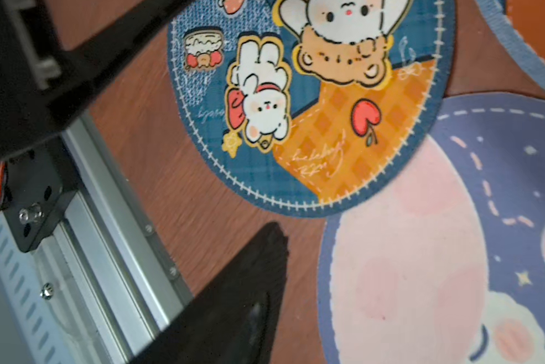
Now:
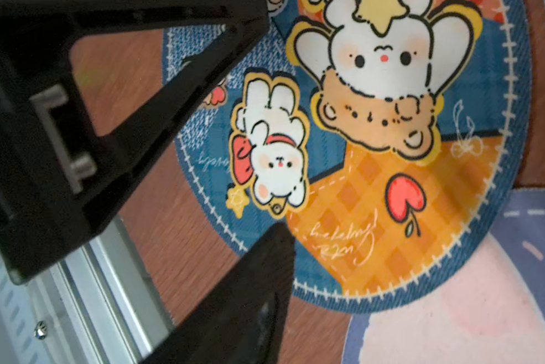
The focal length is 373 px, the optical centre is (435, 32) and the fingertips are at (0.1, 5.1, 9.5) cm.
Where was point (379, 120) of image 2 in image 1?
[345, 60]
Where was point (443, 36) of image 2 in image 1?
out of view
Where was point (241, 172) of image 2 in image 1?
[235, 119]
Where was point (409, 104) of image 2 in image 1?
[367, 45]
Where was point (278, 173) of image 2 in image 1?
[266, 115]
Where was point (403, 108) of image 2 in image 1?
[363, 48]
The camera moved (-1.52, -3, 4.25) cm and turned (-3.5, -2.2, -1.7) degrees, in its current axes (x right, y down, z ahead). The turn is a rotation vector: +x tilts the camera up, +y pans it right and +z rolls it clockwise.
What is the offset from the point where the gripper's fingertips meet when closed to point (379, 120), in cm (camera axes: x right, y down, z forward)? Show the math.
Same point in image 1: (345, 60)
Lens distortion: small
Without the rotation = (345, 60) rotated by (3.5, 2.2, 1.7) degrees = (360, 35)
Disparity in y = 35 - 120 = -85 px
Pixels from centre = 35 - 32 = 3 px
Depth = (focal length * move down - pixels from centre * move ahead) / disparity = (373 * (-3) - 3 * 4.25) / (-85) = (-1119 - 12.75) / (-85) = -1131.75 / (-85) = 13.3 cm
Right of the camera: about -2.0 cm
Down from the camera: about 2.9 cm
Offset = (right, down, depth) - fingertips = (-2.0, 2.9, 13.3) - (0.1, 5.1, 9.5) = (-2.1, -2.2, 3.8) cm
Would the fingertips close on that exact spot? no
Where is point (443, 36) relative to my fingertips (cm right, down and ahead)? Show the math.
Same point in image 1: out of view, so can't triangulate
Depth by eye: about 12.6 cm
Right of the camera = (x - centre x) * depth / focal length = (443 - 435) * 12.6 / 373 = 0.3 cm
Down from the camera = (y - centre y) * depth / focal length = (36 - 32) * 12.6 / 373 = 0.1 cm
Offset = (right, down, depth) - fingertips = (0.3, 0.1, 12.6) - (0.1, 5.1, 9.5) = (0.2, -5.0, 3.1) cm
Would the fingertips close on that exact spot? no
